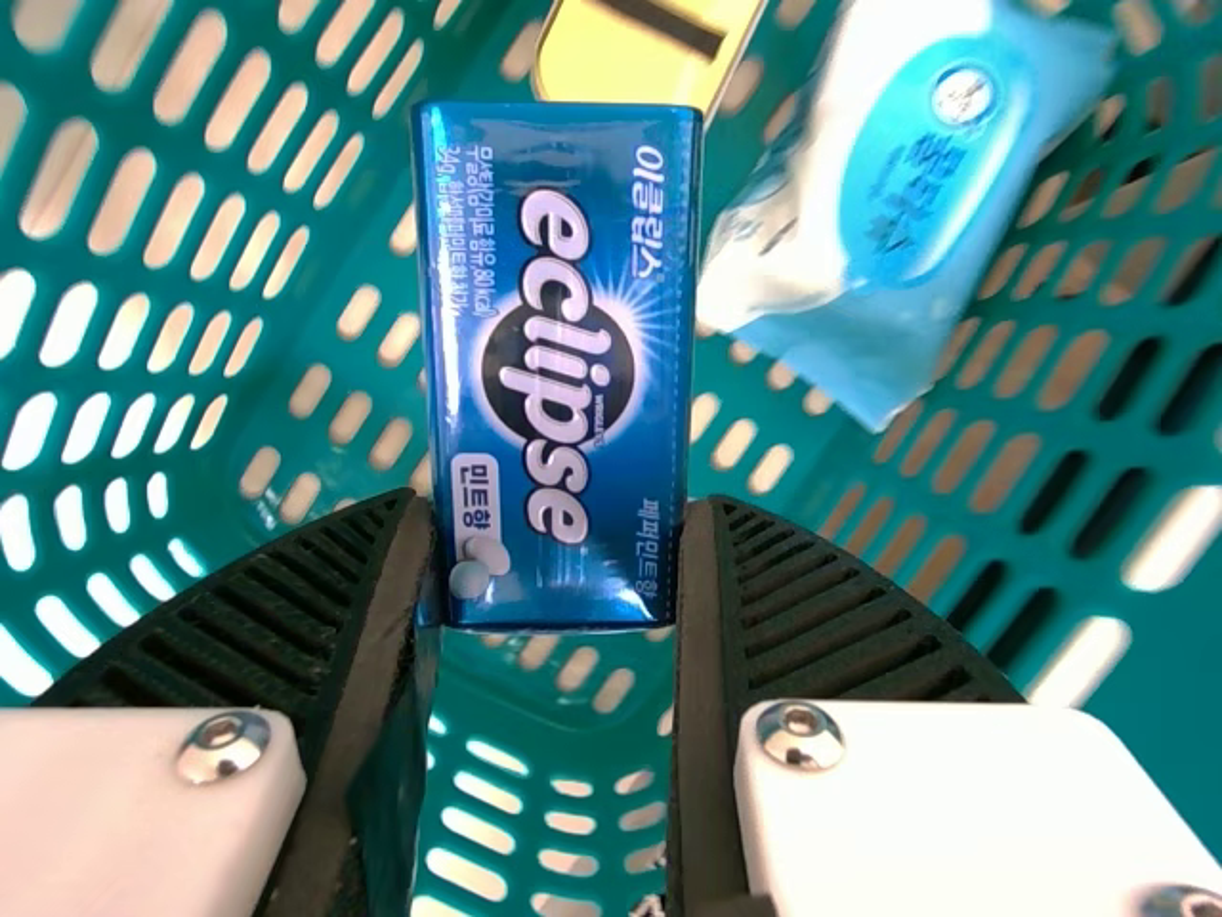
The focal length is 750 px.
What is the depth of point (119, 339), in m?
0.193
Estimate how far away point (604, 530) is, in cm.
11.6
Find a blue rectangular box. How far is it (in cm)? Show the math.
Position in the image: (554, 205)
Edges: (557, 104), (557, 629)
Size in the image = 629 - 104 = 525 px
True size ~ 7.8 cm
Distance = focal length * true size / size in the image = 750 * 7.8 / 525 = 11.1 cm
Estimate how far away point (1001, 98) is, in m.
0.222
